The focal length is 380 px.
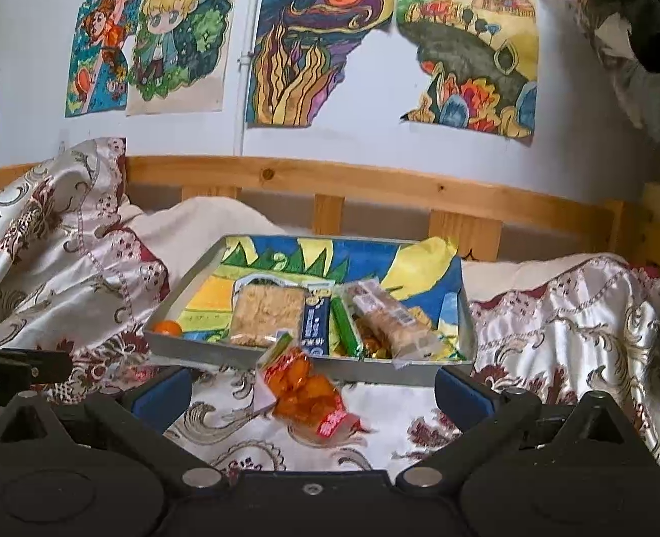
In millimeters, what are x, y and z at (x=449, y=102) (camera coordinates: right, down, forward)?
(208, -287, 585)

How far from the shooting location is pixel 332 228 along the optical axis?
619 millimetres

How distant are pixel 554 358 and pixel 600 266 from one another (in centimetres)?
16.8

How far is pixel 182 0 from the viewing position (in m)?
0.62

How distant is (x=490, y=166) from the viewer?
59.7cm

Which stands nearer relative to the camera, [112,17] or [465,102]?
[465,102]

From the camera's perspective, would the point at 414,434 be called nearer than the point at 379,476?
No

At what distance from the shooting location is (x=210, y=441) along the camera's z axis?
0.898 ft

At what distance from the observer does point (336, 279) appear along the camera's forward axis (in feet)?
1.72

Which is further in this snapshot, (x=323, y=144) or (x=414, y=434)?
(x=323, y=144)

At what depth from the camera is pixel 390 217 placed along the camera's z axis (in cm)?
60.4

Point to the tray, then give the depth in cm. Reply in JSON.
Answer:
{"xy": [386, 371], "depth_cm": 34.0}

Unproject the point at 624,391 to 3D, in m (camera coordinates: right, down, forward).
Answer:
(0.269, 0.108, 0.251)

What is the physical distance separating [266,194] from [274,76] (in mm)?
229

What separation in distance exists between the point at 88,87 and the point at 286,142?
1.880 ft

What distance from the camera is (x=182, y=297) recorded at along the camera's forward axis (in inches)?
18.48

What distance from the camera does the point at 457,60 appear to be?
557 millimetres

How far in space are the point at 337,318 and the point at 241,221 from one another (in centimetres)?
27.4

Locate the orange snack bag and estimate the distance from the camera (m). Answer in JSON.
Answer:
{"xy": [307, 392], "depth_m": 0.306}
